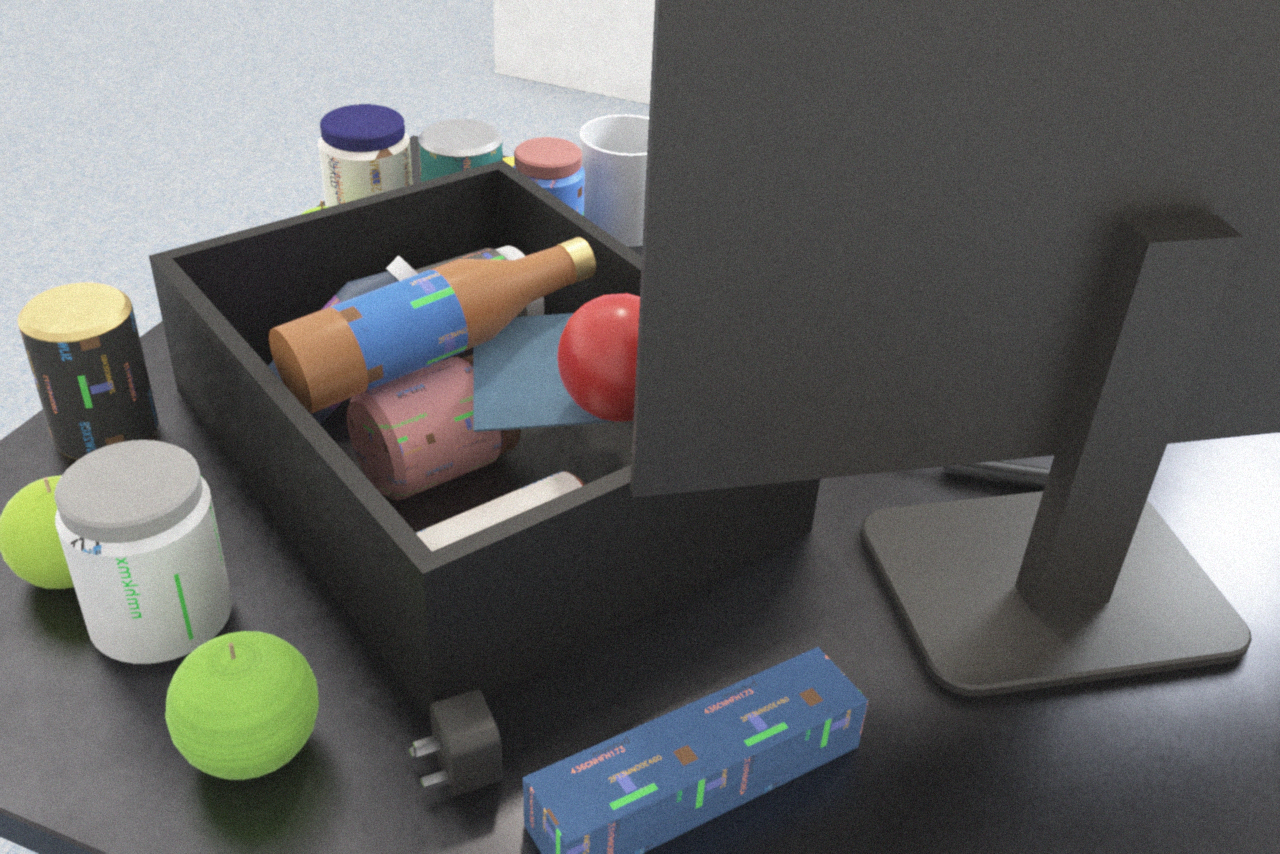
Tell me the distance from the viewpoint to the can @ column 88, row 367. (Unit: cm)
Answer:
87.4 centimetres.
How far back from the lens is the bottle @ column 415, row 322 in cm?
Answer:
84.1 centimetres.
Tell me the distance between the camera and the jar @ column 143, row 550. (Unit: cm)
Answer:
71.8 centimetres.
